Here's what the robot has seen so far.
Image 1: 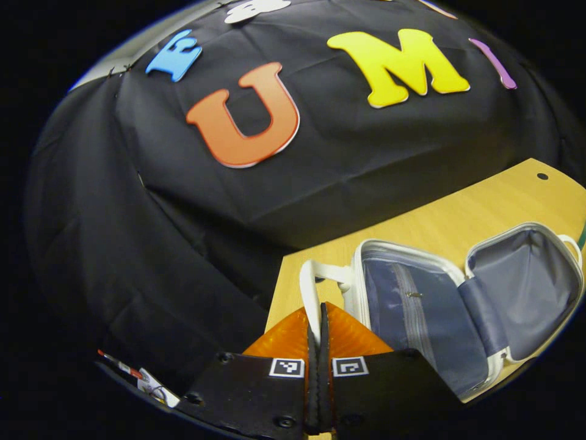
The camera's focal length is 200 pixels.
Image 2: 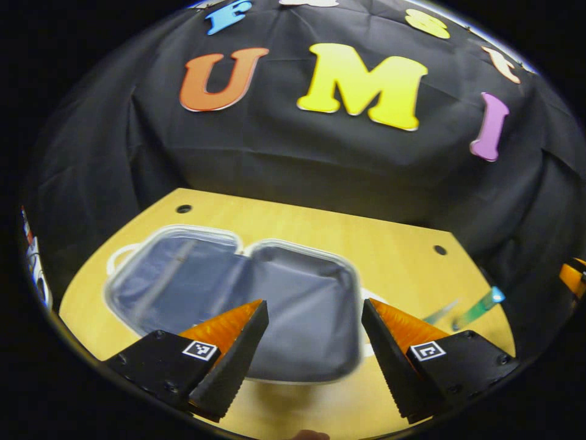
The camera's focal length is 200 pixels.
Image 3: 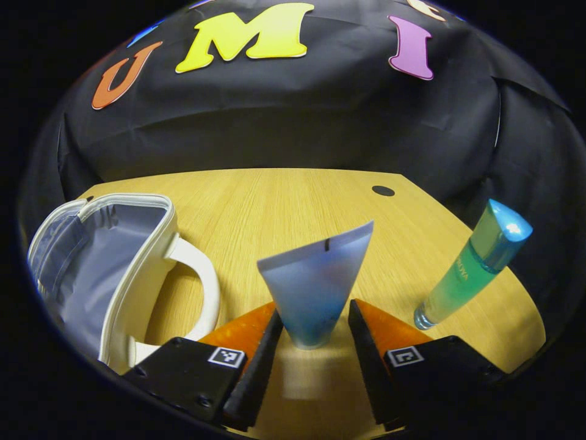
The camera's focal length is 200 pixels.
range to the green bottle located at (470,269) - 80 mm.
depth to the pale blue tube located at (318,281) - 70 mm.
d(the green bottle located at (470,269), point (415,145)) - 510 mm.
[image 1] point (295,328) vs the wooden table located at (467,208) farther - The wooden table located at (467,208).
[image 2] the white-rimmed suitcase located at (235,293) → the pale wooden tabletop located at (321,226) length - 332 mm.
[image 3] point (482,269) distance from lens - 71 mm.
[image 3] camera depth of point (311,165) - 469 mm.
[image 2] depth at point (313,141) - 479 mm.
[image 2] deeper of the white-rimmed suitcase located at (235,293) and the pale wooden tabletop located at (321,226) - The pale wooden tabletop.
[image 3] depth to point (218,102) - 341 mm.
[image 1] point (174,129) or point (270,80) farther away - Point (174,129).
